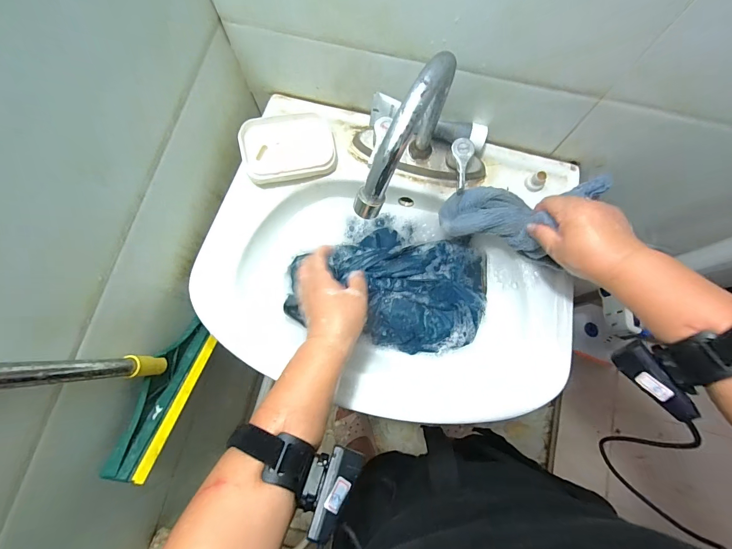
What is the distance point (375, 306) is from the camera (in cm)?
48.4

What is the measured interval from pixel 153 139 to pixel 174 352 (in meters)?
0.254

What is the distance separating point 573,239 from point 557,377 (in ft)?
0.628

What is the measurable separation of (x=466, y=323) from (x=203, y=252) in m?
0.362

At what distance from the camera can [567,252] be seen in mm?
348

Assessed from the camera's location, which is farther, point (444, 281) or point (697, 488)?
point (697, 488)

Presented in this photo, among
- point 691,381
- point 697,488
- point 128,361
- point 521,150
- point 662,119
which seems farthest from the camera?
point 697,488

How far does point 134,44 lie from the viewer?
1.008 feet

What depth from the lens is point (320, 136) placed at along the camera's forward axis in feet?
1.517

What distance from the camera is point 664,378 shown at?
30.1 cm

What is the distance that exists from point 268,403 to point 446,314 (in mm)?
271

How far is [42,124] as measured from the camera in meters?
0.257

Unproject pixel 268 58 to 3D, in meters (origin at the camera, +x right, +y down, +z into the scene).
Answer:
(-0.124, -0.274, 0.447)

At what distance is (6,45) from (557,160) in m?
0.560

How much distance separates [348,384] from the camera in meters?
0.439

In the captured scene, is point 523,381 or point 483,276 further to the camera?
point 483,276

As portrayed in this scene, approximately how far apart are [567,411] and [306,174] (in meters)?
1.126

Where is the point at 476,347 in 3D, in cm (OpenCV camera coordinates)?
(15.4, 10.2, 49.0)

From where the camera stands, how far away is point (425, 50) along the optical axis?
1.209ft

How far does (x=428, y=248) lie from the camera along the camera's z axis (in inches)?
19.55

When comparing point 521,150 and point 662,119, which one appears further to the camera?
point 521,150

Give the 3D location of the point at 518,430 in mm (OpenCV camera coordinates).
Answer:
(490, 501, 1128)

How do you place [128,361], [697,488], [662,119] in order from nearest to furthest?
[128,361], [662,119], [697,488]
